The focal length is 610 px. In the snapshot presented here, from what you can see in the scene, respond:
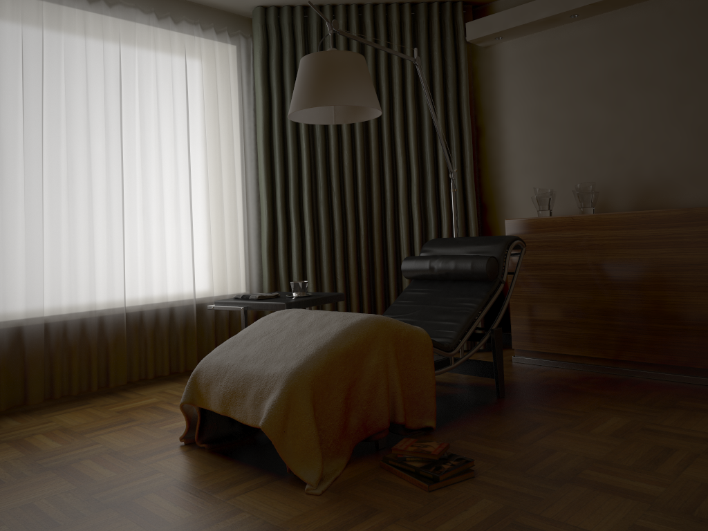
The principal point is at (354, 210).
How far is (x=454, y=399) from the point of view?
9.97ft

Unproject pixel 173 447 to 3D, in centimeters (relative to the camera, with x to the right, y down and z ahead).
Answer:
(-74, 97, 251)

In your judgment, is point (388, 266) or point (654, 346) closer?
point (654, 346)

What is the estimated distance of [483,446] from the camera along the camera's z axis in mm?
2347

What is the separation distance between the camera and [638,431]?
2.44 meters

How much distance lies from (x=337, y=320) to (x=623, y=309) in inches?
70.7

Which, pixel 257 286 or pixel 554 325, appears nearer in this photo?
pixel 554 325

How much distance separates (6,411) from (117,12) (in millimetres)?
2321

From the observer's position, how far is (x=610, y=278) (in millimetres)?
3397

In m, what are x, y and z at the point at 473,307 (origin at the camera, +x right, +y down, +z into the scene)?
(0.59, 0.48, 3.01)

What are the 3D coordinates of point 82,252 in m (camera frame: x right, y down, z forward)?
(-1.53, 0.23, 3.44)

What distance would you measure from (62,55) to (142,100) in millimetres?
502

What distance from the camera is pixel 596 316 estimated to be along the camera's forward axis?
3.45 metres

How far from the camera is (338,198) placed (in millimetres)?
4244

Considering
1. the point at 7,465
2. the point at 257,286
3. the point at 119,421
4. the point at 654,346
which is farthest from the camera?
the point at 257,286

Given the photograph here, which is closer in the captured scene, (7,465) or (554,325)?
(7,465)

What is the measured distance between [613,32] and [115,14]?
3059 mm

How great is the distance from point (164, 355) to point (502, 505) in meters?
2.48

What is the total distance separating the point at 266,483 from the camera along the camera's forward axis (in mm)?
2090

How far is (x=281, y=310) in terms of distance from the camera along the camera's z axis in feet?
9.10

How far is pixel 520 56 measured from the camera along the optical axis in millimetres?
4263

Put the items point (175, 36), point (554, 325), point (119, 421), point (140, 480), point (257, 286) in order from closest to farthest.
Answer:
point (140, 480) → point (119, 421) → point (554, 325) → point (175, 36) → point (257, 286)

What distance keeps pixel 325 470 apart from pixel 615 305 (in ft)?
6.63
